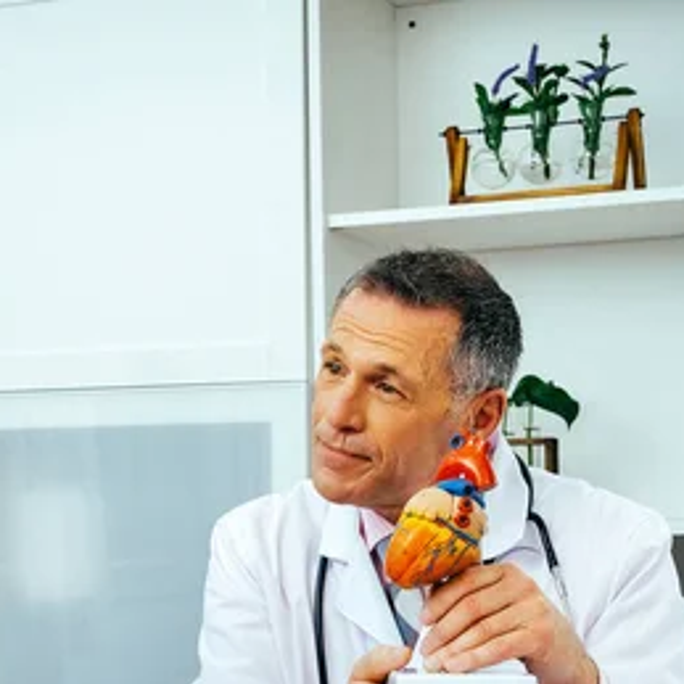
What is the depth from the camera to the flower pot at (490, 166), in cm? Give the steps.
Opposite edges: (470, 170), (516, 171)
Actual size across the line of sight ≈ 7.5 cm
Apparent size = sqrt((516 - 470)^2 + (171 - 170)^2) = 46 px
Focal length ≈ 1750 px
Distance = focal length * actual size / apparent size = 1750 * 7.5 / 46 = 285.3 cm
